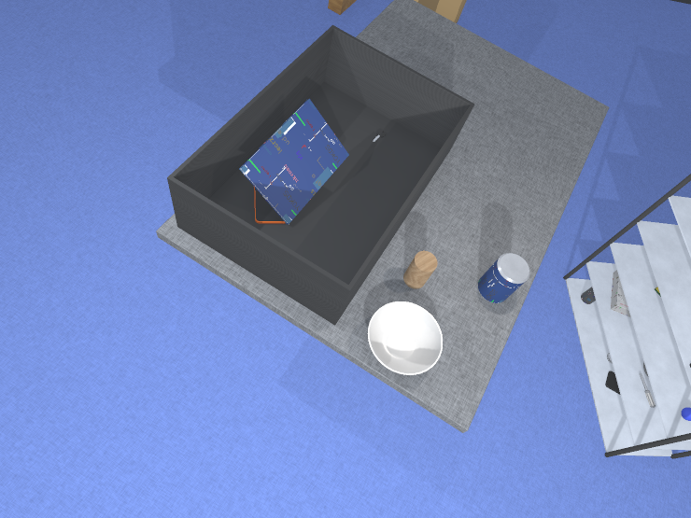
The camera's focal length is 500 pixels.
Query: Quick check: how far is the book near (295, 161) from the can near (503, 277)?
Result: 0.516m
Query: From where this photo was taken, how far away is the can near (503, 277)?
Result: 1.031m
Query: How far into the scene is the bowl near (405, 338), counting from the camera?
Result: 1.036m
